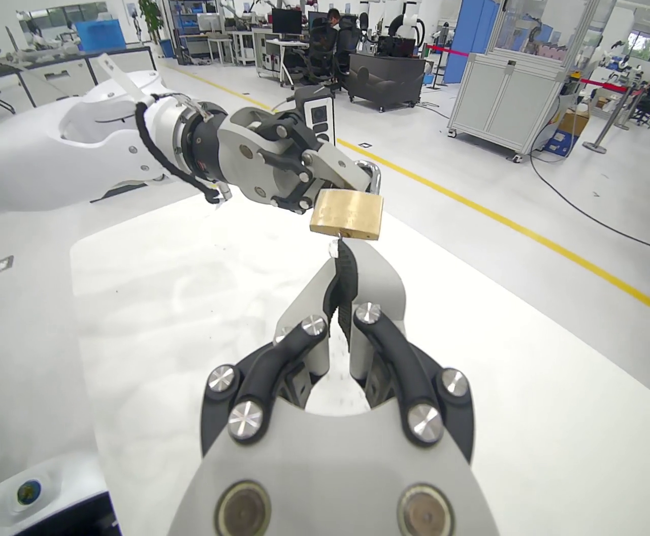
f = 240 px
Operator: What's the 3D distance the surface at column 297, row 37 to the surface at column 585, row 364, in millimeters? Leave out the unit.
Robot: 6009
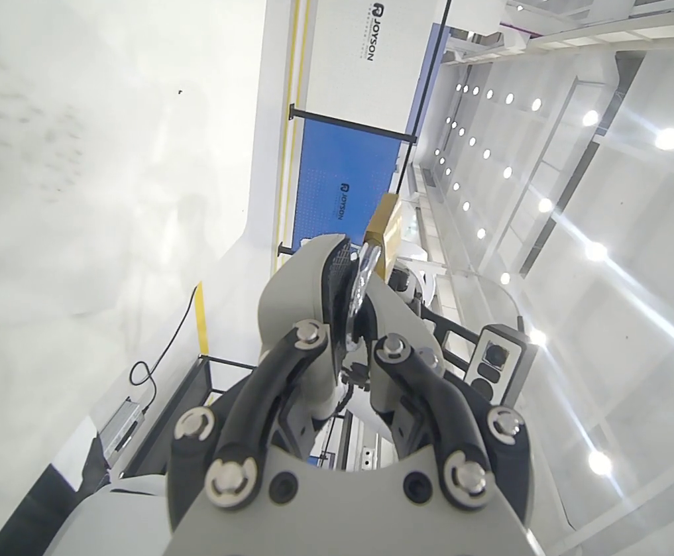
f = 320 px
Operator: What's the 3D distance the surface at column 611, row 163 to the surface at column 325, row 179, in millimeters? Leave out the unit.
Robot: 7670
